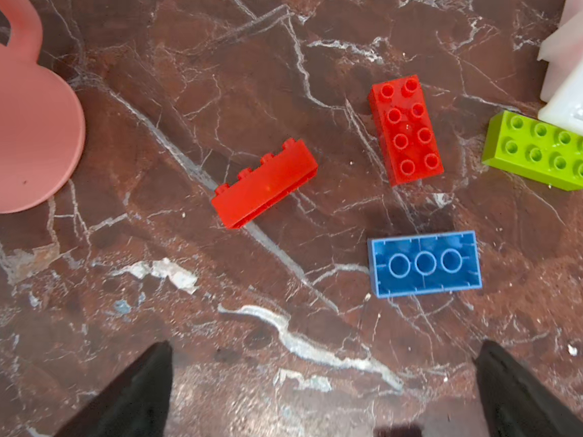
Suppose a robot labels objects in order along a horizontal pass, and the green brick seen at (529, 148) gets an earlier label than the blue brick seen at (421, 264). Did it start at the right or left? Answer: Right.
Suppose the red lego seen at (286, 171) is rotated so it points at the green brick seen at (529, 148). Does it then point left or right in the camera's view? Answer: Right.
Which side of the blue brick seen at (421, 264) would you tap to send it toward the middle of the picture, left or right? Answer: Right.
